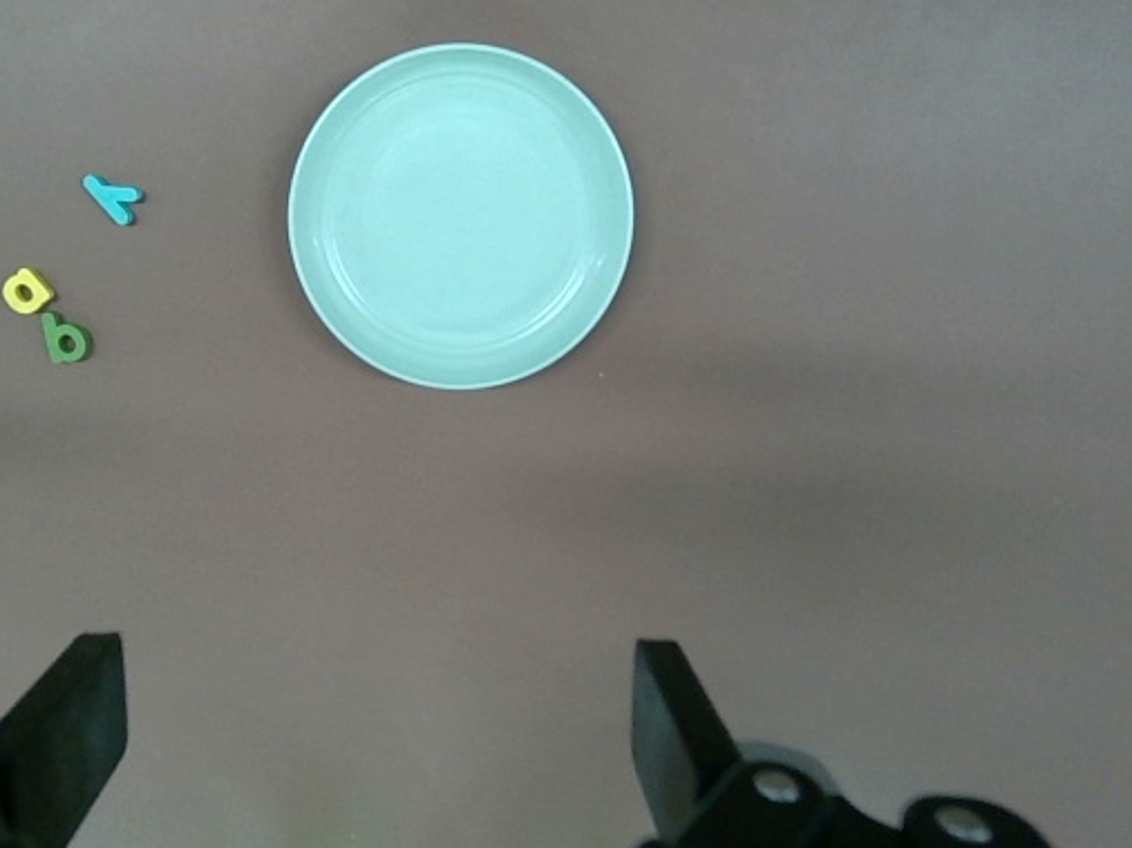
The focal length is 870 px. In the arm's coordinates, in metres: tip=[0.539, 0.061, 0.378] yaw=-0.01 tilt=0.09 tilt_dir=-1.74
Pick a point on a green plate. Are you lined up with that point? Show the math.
Green plate: pixel (461, 213)
Going straight down, the gripper lands at: (428, 314)
Error right in the image ≈ 0.021 m
Error up in the image ≈ 0.061 m
Image right, in the arm's axes = (cos(yaw), sin(yaw)) = (cos(-0.01), sin(-0.01)) = (1.000, -0.010)
Image up, in the arm's axes = (-sin(yaw), cos(yaw)) = (0.010, 1.000)
Move = error right × image right + error up × image up = 0.021 × (1.000, -0.010) + 0.061 × (0.010, 1.000) = (0.022, 0.061) m
Target = tip + move = (0.539, 0.061) + (0.022, 0.061) = (0.561, 0.122) m
Distance to move = √(0.022² + 0.061²) = 0.065 m
Lined up (within 0.02 m)? 0.065 ≥ 0.02, so no
